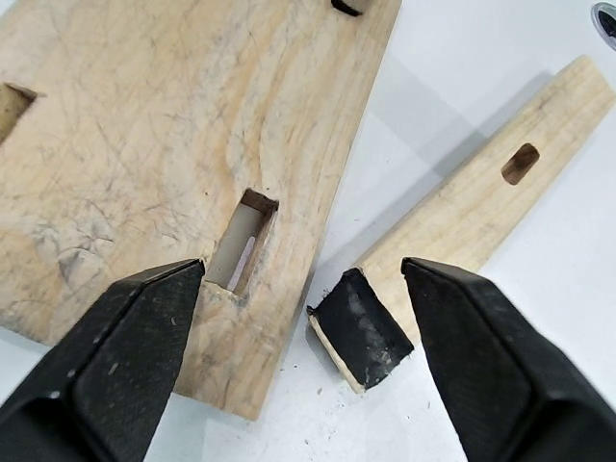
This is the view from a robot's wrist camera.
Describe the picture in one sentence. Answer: Two black gripper fingers are held over a white surface with a slotted wooden board and a separate narrow wooden piece that has a black end.
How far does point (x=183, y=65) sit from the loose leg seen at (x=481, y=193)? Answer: 140 millimeters
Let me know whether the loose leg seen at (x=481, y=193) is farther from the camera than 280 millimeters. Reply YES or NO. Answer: NO
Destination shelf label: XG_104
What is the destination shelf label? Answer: XG_104
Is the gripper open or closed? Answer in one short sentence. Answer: The gripper is open.
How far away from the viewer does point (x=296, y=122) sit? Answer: 126 millimeters
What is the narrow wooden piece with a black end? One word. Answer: Leg
